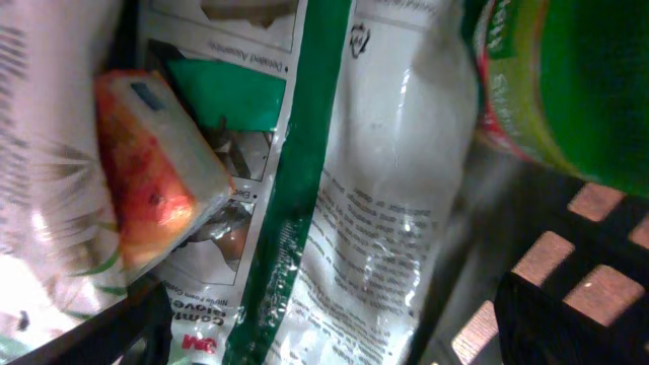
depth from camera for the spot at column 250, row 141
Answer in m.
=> ~0.123 m
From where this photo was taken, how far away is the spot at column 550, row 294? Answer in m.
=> ~0.116 m
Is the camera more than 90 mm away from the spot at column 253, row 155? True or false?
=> true
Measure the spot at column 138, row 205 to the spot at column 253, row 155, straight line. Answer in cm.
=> ~4.4 cm
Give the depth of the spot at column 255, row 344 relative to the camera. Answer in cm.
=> ~14.4 cm
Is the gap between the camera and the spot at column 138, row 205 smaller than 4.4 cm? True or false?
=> false
